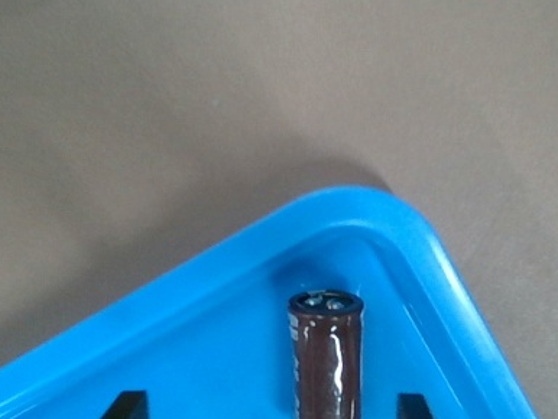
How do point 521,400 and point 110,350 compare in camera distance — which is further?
point 110,350

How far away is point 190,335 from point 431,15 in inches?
6.38

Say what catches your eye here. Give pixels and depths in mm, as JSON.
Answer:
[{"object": "dark brown capacitor", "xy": [327, 376], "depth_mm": 208}]

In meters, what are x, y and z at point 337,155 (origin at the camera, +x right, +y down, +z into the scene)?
(0.023, -0.021, 0.223)

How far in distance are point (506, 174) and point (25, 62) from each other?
0.196m

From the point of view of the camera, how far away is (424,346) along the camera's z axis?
0.759ft

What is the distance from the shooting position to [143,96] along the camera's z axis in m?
0.226

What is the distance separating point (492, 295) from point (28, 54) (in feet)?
0.692

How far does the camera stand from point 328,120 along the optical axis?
221mm

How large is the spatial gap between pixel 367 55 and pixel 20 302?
18.0cm

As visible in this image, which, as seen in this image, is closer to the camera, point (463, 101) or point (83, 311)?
point (463, 101)

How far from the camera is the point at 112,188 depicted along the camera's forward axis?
0.234 meters

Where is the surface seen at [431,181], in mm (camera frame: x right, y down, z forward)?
(61, -11, 221)

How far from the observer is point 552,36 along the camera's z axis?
8.13 inches

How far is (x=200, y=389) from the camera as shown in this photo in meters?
0.244

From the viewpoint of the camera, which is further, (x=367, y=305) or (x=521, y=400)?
(x=367, y=305)

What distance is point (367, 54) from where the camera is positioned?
0.214 m

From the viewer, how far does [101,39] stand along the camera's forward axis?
0.733 feet
